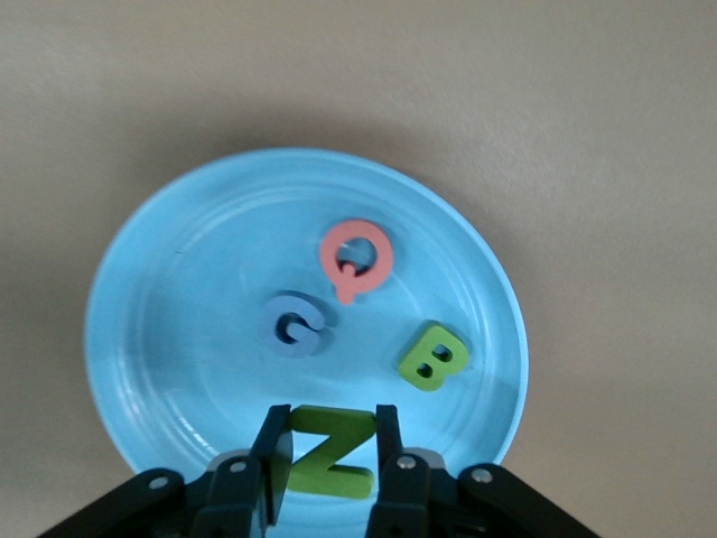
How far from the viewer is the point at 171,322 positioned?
0.675 ft

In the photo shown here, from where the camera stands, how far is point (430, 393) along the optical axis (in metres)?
0.209

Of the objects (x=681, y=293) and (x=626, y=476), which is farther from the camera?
(x=626, y=476)

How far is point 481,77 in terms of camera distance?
0.595ft

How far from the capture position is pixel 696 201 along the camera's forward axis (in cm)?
18.8

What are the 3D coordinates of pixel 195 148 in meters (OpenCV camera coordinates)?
(-0.075, -0.055, 0.195)

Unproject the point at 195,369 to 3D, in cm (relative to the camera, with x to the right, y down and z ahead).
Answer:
(-8.2, 4.8, 21.3)

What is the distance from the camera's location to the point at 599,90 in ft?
0.590

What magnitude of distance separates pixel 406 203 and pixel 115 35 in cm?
14.5

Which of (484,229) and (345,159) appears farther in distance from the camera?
(484,229)

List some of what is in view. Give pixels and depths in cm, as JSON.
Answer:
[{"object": "plate", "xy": [168, 293], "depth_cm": 20.0}]

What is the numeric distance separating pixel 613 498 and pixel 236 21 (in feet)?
0.966

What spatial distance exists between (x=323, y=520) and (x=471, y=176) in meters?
0.185

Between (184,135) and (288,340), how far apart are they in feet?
0.345

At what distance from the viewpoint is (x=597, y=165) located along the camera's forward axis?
18.7 cm

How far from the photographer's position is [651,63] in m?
0.176

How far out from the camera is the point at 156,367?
0.210 m

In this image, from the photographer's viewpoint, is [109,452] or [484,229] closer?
[484,229]
